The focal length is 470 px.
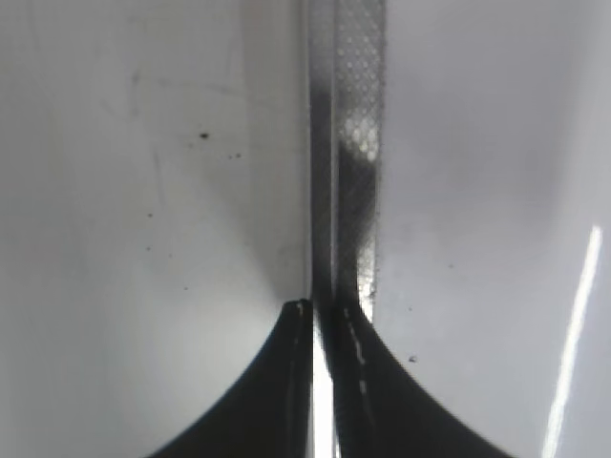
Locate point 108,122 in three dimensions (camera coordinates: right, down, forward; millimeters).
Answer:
(-45, -21, 108)

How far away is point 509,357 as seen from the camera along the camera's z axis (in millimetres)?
140

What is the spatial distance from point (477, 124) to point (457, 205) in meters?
0.021

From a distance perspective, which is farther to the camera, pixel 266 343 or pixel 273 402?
pixel 266 343

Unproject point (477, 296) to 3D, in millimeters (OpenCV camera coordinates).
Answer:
(48, 23, 131)

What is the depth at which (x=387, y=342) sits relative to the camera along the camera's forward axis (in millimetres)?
134

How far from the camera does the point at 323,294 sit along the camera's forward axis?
12.6cm

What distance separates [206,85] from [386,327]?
0.263 feet

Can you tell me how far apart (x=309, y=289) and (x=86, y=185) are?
2.44 inches

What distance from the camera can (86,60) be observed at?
103 millimetres

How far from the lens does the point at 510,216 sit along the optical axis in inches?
4.86

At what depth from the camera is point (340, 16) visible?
4.07 inches

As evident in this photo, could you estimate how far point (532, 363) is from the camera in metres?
0.142

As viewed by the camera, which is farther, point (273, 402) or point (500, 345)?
point (500, 345)

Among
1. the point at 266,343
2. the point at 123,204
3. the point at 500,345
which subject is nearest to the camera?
the point at 266,343

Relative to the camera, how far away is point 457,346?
0.448 feet

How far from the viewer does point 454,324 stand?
13.4cm

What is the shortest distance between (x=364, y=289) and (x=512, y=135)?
0.177 feet

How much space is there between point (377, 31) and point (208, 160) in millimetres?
49

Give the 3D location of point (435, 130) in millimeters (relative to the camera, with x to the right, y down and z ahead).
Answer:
(32, -20, 114)

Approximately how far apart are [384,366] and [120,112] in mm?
79

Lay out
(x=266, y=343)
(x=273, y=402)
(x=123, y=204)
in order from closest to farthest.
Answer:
1. (x=273, y=402)
2. (x=266, y=343)
3. (x=123, y=204)

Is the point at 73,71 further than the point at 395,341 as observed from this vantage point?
No
